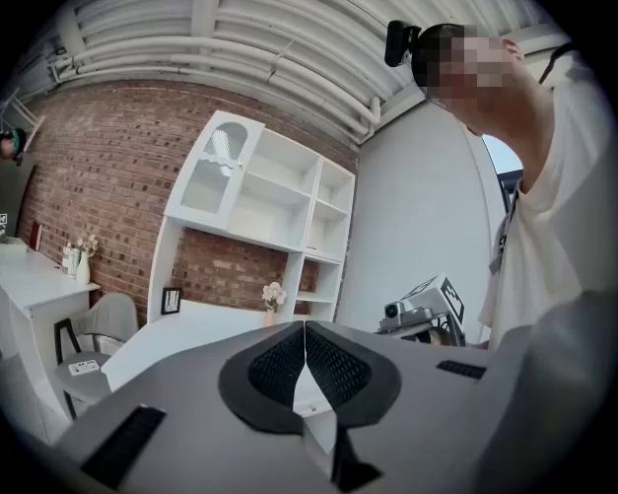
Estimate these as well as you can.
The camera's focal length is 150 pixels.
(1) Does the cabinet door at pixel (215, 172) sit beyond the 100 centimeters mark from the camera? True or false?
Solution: false
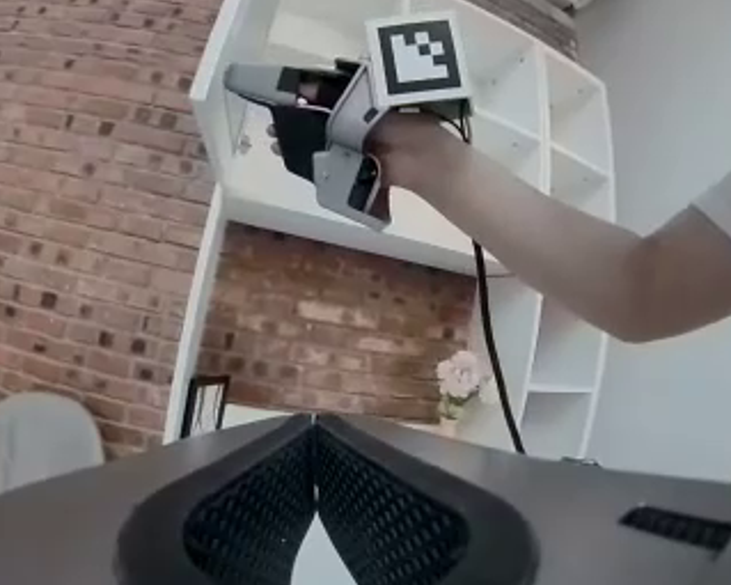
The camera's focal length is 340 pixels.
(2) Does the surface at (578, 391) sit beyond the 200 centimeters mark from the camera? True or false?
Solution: false
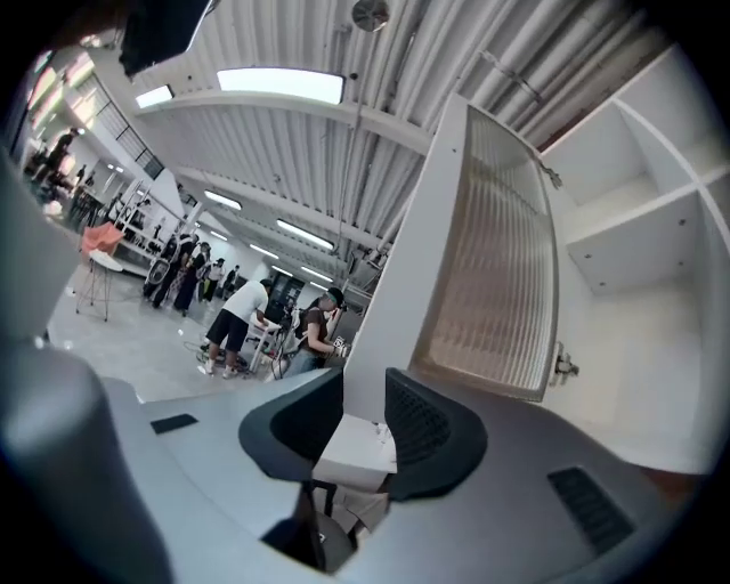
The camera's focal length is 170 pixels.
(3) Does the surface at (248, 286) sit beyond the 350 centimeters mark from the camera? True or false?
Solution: false
